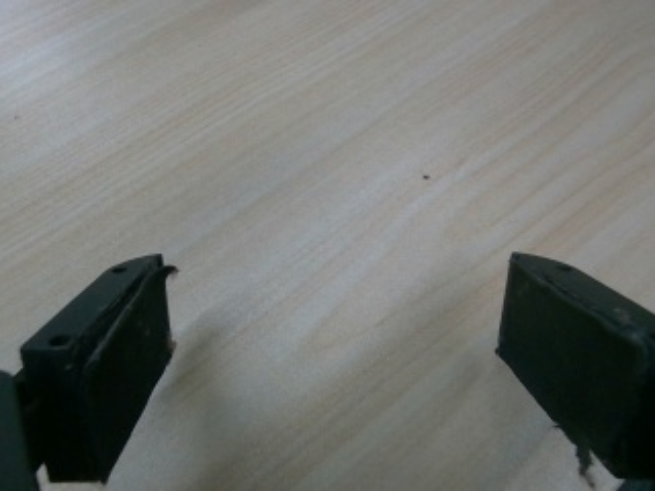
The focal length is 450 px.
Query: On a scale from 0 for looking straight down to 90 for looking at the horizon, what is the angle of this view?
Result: 25 deg
